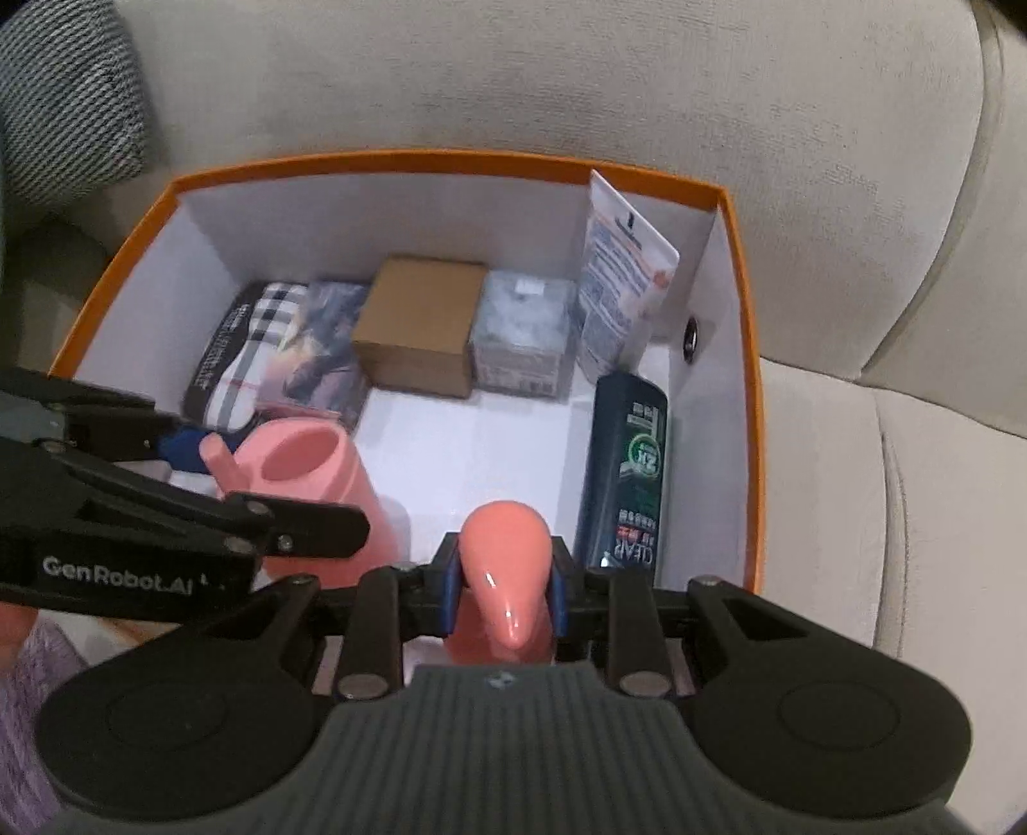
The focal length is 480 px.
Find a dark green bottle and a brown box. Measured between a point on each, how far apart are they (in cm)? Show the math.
Dark green bottle: at (630, 476), depth ~ 21.5 cm
Brown box: at (424, 334), depth ~ 23.2 cm
Gap in the image plane ~ 11.9 cm
Depth gap = 23.2 - 21.5 = 1.7 cm
Distance = sqrt(gap in the image plane**2 + depth gap**2) = sqrt(11.9**2 + 1.7**2) = 12.0 cm
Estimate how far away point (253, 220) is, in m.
0.233
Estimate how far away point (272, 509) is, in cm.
11.7
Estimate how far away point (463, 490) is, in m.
0.249
